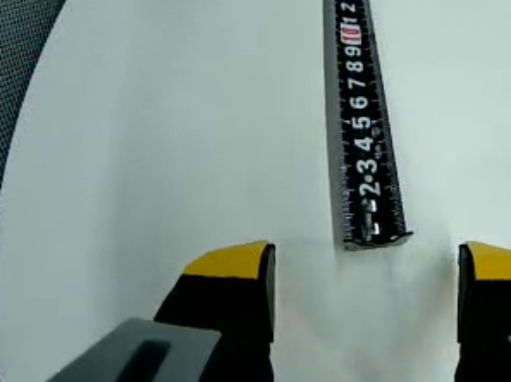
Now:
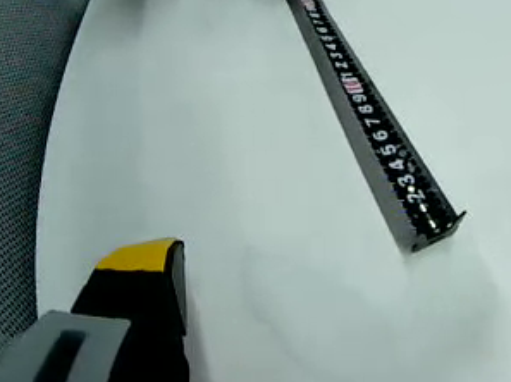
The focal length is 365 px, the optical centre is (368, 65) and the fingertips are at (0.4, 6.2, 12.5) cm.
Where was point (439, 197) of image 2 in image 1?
[395, 199]
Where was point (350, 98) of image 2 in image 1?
[340, 49]
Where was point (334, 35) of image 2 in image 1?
out of view
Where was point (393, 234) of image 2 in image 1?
[332, 225]
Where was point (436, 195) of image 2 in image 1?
[392, 196]
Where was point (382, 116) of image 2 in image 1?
[371, 79]
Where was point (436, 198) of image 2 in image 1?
[391, 200]
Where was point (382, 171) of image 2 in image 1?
[342, 147]
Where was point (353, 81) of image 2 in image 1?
[354, 30]
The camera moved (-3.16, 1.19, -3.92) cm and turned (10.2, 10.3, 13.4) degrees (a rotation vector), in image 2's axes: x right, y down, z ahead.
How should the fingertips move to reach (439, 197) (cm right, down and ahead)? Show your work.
Same point in image 1: (395, 199)
Lens distortion: small
With the camera's turn undone = (395, 199) rotated by (-10.2, -10.3, -13.4) degrees = (370, 274)
Parallax in y = 274 - 197 = 77 px
Pixels from centre = 274 - 65 = 209 px
Depth = (focal length × move down - pixels from centre × move ahead) / parallax = (365 × 1.19 - 209 × (-3.92)) / 77 = (434.35 - (-819.28)) / 77 = 1253.63 / 77 = 16.3 cm
Right of the camera ≈ 3.3 cm
Down from the camera ≈ 6.2 cm
Offset = (right, down, depth) - fingertips = (3.3, 6.2, 16.3) - (0.4, 6.2, 12.5) = (2.9, 0.0, 3.8) cm
Would the fingertips close on that exact spot? no
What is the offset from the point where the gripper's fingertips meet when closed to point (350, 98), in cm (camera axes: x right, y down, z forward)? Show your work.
Same point in image 1: (340, 49)
Lens distortion: small
With the camera's turn undone = (340, 49) rotated by (-10.2, -10.3, -13.4) degrees = (277, 130)
Parallax in x = 277 - 350 = -73 px
Pixels from centre = 277 - 368 = -91 px
Depth = (focal length × move right - pixels from centre × move ahead) / parallax = (365 × (-3.16) - (-91) × (-3.92)) / (-73) = (-1153.4 - 356.72) / (-73) = -1510.12 / (-73) = 20.7 cm
Right of the camera = (x - centre x) × depth / focal length = (350 - 368) × 20.7 / 365 = -1.0 cm
Down from the camera = (y - centre y) × depth / focal length = (98 - 65) × 20.7 / 365 = 1.9 cm
Offset = (right, down, depth) - fingertips = (-1.0, 1.9, 20.7) - (0.4, 6.2, 12.5) = (-1.4, -4.3, 8.2) cm
Would the fingertips close on that exact spot? no
